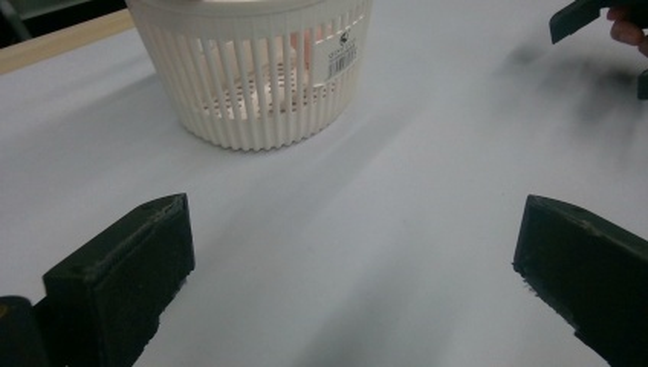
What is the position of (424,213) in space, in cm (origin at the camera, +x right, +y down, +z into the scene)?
(6.2, 1.8, 20.7)

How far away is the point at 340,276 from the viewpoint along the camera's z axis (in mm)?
178

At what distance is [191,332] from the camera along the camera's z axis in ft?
0.515

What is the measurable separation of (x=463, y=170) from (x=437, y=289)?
3.70 inches

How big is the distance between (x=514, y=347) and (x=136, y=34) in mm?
399

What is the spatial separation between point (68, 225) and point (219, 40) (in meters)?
0.137

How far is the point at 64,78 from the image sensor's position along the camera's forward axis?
278 mm

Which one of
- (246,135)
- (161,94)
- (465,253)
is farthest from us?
(161,94)

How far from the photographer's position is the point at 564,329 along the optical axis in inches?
6.49

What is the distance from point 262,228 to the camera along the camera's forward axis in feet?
0.639

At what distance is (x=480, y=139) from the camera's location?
0.828ft

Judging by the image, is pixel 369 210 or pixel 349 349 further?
pixel 369 210

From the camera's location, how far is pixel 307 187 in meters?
0.216

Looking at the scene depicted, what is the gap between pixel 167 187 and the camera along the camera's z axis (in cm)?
21.0

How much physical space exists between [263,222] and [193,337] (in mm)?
69

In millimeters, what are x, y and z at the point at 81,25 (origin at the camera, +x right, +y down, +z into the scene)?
(-279, -183, 379)

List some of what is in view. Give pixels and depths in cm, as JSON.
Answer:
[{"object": "basket", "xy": [252, 72], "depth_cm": 18.5}]

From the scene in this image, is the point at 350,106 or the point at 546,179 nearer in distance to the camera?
the point at 546,179
